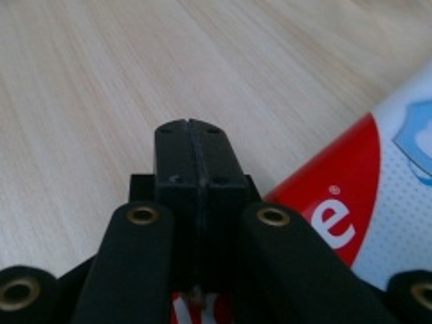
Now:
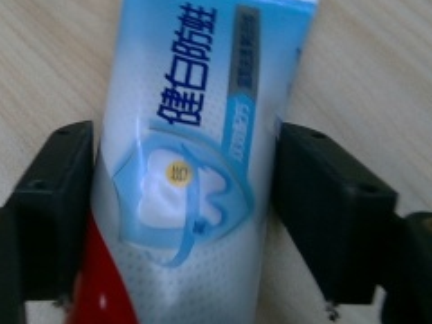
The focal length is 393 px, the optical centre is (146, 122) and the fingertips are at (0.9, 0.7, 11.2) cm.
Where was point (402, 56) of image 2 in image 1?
out of view
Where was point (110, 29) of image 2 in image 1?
[371, 58]
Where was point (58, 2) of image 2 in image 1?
[322, 33]
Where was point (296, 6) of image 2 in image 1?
out of view
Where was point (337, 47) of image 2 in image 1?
out of view
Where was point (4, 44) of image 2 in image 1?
[275, 58]
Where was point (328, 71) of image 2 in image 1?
out of view
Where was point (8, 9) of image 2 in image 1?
[278, 34]
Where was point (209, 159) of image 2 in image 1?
out of view
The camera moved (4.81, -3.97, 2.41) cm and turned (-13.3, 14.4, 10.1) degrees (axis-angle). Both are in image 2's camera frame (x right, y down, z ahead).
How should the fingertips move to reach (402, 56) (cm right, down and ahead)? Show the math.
In image 1: out of view, so can't triangulate
Depth ≈ 12.1 cm
Right of the camera = (x - centre x) × depth / focal length = (402 - 146) × 12.1 / 393 = 7.9 cm
Down from the camera = (y - centre y) × depth / focal length = (56 - 122) × 12.1 / 393 = -2.0 cm
From the fingertips = (right, down, depth) - fingertips = (7.9, -2.0, 12.1) - (0.9, 0.7, 11.2) = (7.0, -2.7, 0.9) cm
Between the fingers? no
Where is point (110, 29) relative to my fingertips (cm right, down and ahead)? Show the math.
In image 1: (371, 58)
Lens distortion: small
Corrected for the turn = (371, 58) rotated by (13.3, -14.4, -10.1) degrees = (244, -59)
Disparity in x = 244 - 110 = 134 px
Pixels from centre = 244 - 146 = 98 px
Depth = (focal length × move right - pixels from centre × move ahead) / disparity = (393 × 4.81 - 98 × 2.41) / 134 = (1890.33 - 236.18) / 134 = 1654.15 / 134 = 12.3 cm
Right of the camera = (x - centre x) × depth / focal length = (110 - 146) × 12.3 / 393 = -1.1 cm
Down from the camera = (y - centre y) × depth / focal length = (29 - 122) × 12.3 / 393 = -2.9 cm
From the fingertips = (right, down, depth) - fingertips = (-1.1, -2.9, 12.3) - (0.9, 0.7, 11.2) = (-2.0, -3.6, 1.1) cm
Between the fingers? no
